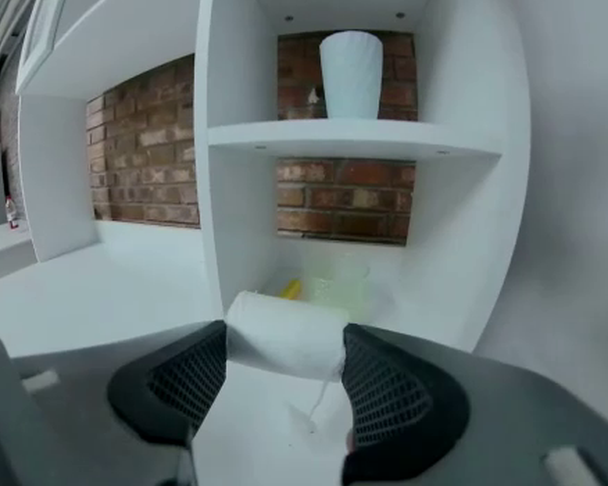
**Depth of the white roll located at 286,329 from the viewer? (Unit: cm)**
Depth: 9.4 cm.

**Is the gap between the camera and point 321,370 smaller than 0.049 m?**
no

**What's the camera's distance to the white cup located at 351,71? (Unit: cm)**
Close to 19.1 cm.

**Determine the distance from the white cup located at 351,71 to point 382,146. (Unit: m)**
My estimate is 0.105 m.

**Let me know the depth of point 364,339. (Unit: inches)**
The depth is 3.1 in.

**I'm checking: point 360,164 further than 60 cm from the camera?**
no

